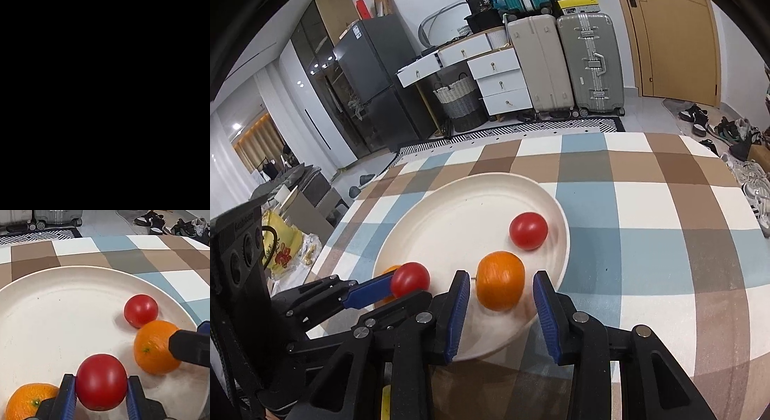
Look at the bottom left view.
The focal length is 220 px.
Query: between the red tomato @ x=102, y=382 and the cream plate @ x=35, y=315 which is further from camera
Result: the cream plate
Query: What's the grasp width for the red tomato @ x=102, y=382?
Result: around 1.1 inches
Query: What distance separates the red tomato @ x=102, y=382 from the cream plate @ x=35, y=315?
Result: around 6.4 inches
